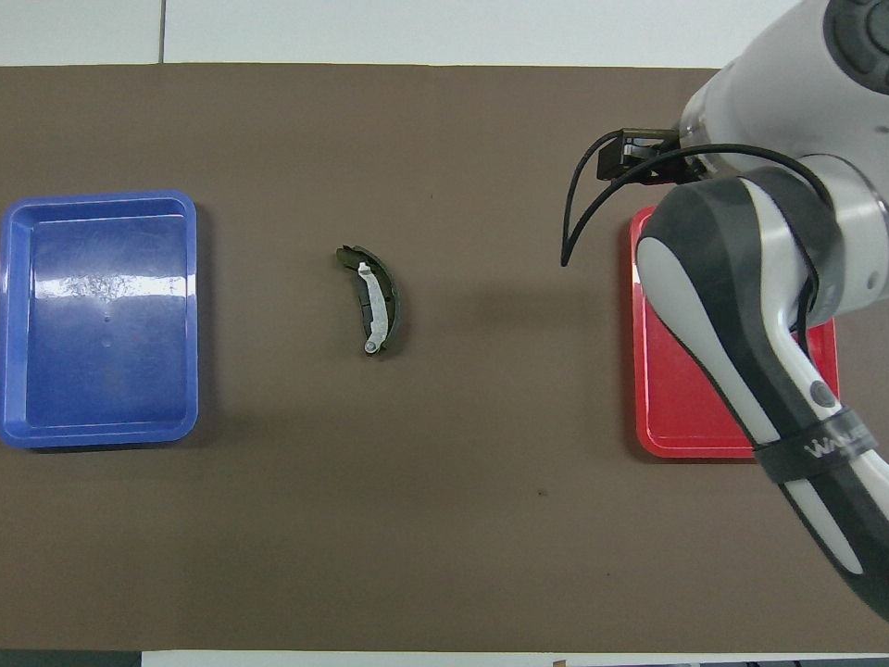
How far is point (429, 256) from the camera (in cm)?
87.4
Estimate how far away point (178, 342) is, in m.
0.849
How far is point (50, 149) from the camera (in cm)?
89.0
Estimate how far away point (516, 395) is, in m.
0.849
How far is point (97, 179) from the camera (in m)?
0.883
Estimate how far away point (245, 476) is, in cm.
84.2
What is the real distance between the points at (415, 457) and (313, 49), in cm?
59.3
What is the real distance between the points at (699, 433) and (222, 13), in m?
0.887
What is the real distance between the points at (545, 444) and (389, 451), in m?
0.208
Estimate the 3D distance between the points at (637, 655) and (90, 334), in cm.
83.0
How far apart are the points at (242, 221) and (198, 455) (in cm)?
32.2
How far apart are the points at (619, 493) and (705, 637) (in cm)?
20.8
